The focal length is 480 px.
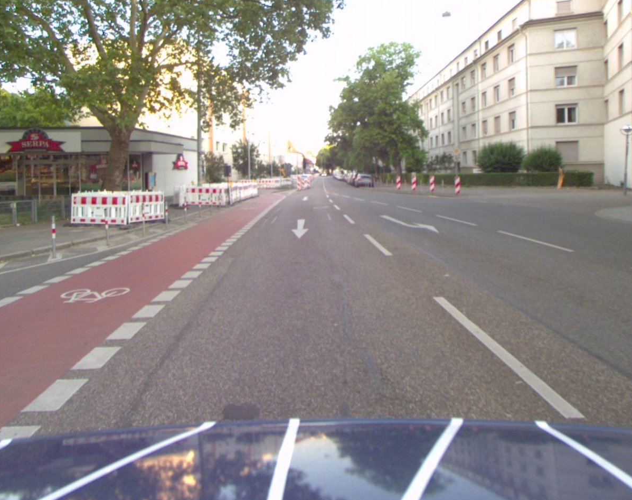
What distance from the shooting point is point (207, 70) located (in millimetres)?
26804

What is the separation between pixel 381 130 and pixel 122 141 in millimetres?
37571

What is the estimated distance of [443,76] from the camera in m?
66.8

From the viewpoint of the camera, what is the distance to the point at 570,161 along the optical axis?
1535 inches

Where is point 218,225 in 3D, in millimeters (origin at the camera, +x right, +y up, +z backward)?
(-3462, 927, -16961)

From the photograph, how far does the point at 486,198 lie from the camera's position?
26.1 meters

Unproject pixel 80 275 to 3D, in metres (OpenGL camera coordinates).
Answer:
(-4.23, -0.43, -8.59)

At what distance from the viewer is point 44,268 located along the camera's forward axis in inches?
378

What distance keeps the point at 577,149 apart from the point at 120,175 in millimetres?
34778

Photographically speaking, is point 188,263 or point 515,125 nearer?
point 188,263

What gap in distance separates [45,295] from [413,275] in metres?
5.65

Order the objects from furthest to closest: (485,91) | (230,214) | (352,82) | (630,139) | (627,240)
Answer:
(352,82) → (485,91) → (630,139) → (230,214) → (627,240)

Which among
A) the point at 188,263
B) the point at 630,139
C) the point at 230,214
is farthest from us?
the point at 630,139

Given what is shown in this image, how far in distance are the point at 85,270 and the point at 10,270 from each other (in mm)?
1682

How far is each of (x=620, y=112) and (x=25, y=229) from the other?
3621 cm

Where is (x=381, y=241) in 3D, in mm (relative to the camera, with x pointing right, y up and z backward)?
(1548, 254, -11549)

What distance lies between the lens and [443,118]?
223ft

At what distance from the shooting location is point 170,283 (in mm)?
7780

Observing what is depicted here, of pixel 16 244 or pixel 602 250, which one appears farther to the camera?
pixel 16 244

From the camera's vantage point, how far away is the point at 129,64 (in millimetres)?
14439

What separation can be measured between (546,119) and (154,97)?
30.8 metres

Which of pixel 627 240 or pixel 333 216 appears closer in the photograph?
pixel 627 240

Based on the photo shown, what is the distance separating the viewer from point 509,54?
42.7 m
